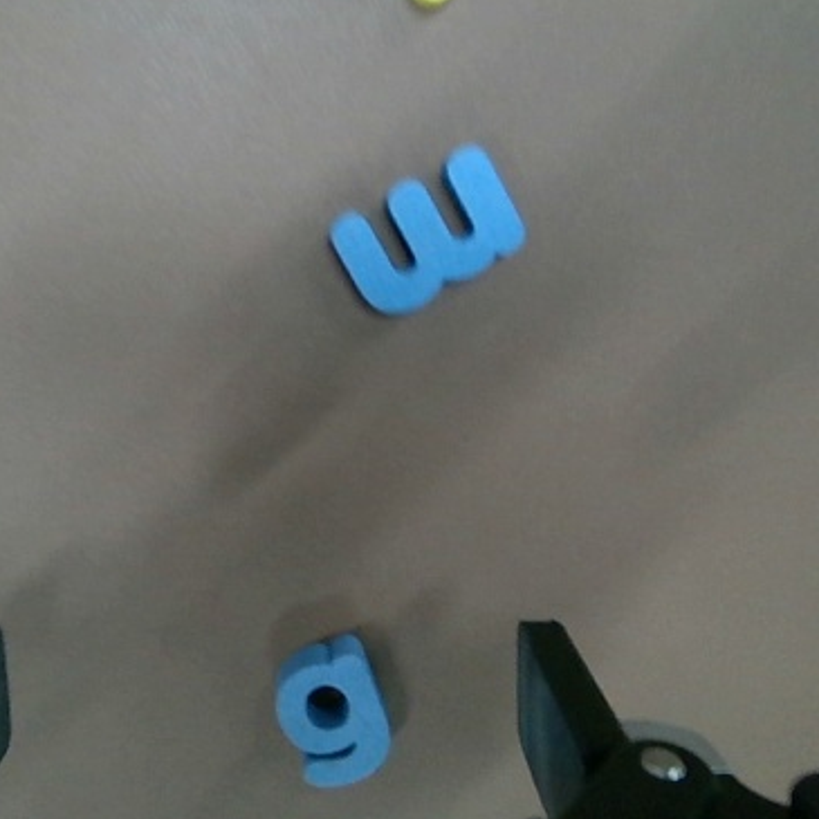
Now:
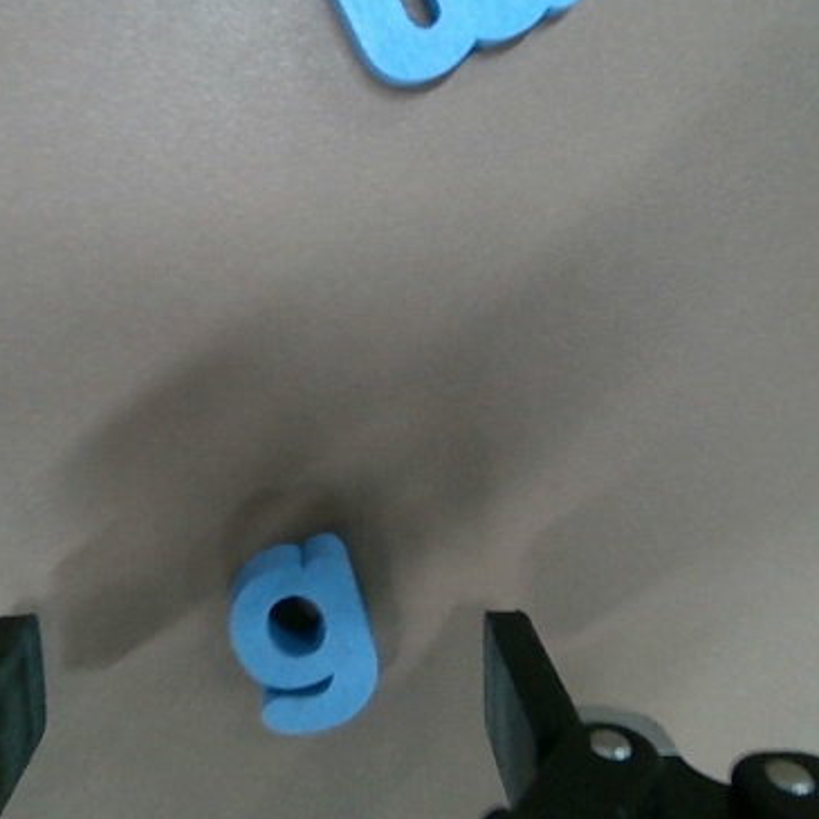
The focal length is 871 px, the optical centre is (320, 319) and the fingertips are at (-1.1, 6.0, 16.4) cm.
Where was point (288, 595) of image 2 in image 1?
[321, 684]
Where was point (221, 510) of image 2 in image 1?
[266, 619]
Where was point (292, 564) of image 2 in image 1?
[323, 660]
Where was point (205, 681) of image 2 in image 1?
[258, 749]
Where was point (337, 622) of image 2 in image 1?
[357, 702]
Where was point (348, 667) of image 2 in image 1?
[367, 735]
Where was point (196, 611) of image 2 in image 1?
[249, 698]
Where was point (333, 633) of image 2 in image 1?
[354, 711]
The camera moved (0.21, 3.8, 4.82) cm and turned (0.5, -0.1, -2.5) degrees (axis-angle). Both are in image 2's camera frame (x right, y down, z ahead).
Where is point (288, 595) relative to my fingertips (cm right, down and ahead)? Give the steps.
Match in image 1: (321, 684)
Lens distortion: small
With the camera's turn undone = (321, 684) rotated by (-0.5, 0.1, 2.5) degrees = (306, 693)
Shift in y = 693 - 595 = 98 px
Pixels from centre = 693 - 319 = 374 px
Depth = (focal length * move down - pixels from centre * move ahead) / shift = (871 * 3.8 - 374 * 4.82) / 98 = (3309.8 - 1802.68) / 98 = 1507.12 / 98 = 15.4 cm
Right of the camera = (x - centre x) * depth / focal length = (288 - 320) * 15.4 / 871 = -0.6 cm
Down from the camera = (y - centre y) * depth / focal length = (595 - 319) * 15.4 / 871 = 4.9 cm
From the fingertips = (right, down, depth) - fingertips = (-0.6, 4.9, 15.4) - (-1.1, 6.0, 16.4) = (0.5, -1.1, -1.0) cm
Between the fingers? maybe
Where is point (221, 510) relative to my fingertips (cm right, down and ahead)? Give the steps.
Match in image 1: (266, 619)
Lens distortion: small
With the camera's turn undone = (266, 619) rotated by (-0.5, 0.1, 2.5) degrees = (254, 625)
Shift in y = 625 - 510 = 115 px
Pixels from centre = 625 - 319 = 306 px
Depth = (focal length * move down - pixels from centre * move ahead) / shift = (871 * 3.8 - 306 * 4.82) / 115 = (3309.8 - 1474.92) / 115 = 1834.88 / 115 = 16.0 cm
Right of the camera = (x - centre x) * depth / focal length = (221 - 320) * 16.0 / 871 = -1.8 cm
Down from the camera = (y - centre y) * depth / focal length = (510 - 319) * 16.0 / 871 = 3.5 cm
From the fingertips = (right, down, depth) - fingertips = (-1.8, 3.5, 16.0) - (-1.1, 6.0, 16.4) = (-0.7, -2.5, -0.4) cm
Between the fingers? no
